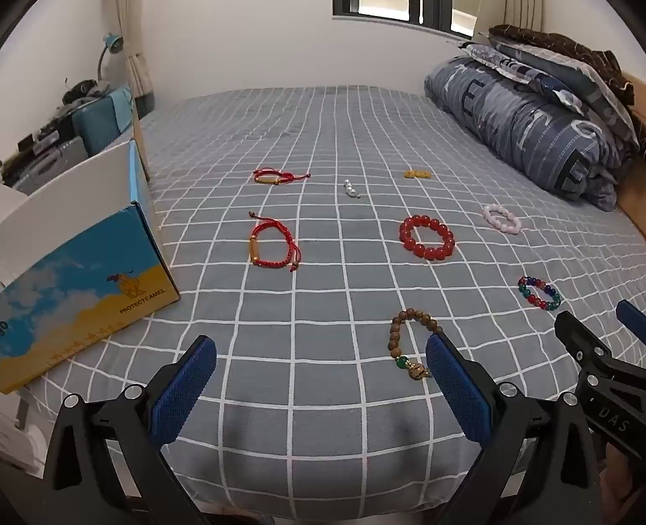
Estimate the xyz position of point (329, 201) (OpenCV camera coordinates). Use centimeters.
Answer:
(0.9, -8.5, 35.4)

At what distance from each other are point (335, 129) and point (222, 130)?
36.0cm

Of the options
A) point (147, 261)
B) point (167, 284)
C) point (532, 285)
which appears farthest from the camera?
point (532, 285)

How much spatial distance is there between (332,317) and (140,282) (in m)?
0.177

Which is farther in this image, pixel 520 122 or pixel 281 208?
pixel 520 122

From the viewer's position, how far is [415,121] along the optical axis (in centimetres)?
80.2

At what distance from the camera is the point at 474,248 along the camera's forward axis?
292 millimetres

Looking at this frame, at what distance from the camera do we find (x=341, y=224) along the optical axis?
31.3 centimetres

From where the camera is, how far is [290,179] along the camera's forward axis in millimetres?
406

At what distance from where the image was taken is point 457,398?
7.4 centimetres

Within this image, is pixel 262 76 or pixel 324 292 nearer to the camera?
pixel 324 292

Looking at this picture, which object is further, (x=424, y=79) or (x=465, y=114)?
(x=424, y=79)

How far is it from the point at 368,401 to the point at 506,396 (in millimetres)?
120

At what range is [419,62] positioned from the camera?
901 mm

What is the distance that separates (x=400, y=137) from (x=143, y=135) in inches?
37.94

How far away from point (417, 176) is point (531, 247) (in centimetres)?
24.4

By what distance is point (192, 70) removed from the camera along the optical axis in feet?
2.987

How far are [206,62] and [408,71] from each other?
38.67 inches

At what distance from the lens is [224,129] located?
2.355 ft

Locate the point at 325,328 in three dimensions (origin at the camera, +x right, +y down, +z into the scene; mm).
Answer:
(2, 54, 209)

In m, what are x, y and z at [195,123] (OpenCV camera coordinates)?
(-0.479, -0.528, 0.794)

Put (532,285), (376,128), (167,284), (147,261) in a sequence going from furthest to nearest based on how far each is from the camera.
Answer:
1. (376,128)
2. (532,285)
3. (167,284)
4. (147,261)

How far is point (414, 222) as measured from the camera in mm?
319
